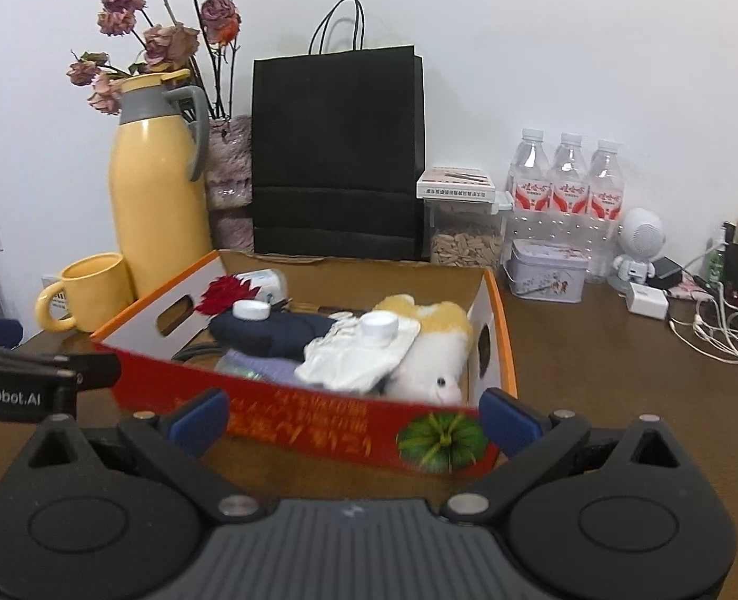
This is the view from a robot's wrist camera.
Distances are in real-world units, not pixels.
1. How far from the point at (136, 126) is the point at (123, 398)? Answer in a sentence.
They're about 13.6 inches apart.
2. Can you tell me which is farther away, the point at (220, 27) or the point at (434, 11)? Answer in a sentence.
The farther one is the point at (434, 11).
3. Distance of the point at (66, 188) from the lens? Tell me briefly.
32.1 inches from the camera.
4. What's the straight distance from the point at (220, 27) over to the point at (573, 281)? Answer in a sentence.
They're about 23.2 inches apart.
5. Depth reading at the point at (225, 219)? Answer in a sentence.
I'd say 23.8 inches.
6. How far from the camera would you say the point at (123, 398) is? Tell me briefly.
Roughly 11.5 inches from the viewpoint.
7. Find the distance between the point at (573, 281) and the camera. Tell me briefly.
Depth: 19.2 inches.
